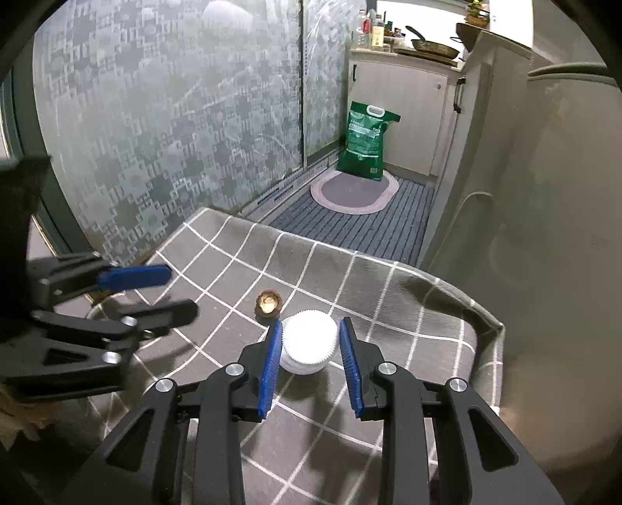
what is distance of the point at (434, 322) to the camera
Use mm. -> Roughly 148 mm.
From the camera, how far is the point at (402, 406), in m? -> I'd estimate 0.059 m.
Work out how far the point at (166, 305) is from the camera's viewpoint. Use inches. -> 4.7 in, roughly.
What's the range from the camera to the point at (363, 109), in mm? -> 1085 mm or so.
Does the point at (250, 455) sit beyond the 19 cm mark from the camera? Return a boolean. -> false
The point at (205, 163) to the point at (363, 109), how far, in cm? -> My estimate is 94.3 cm.
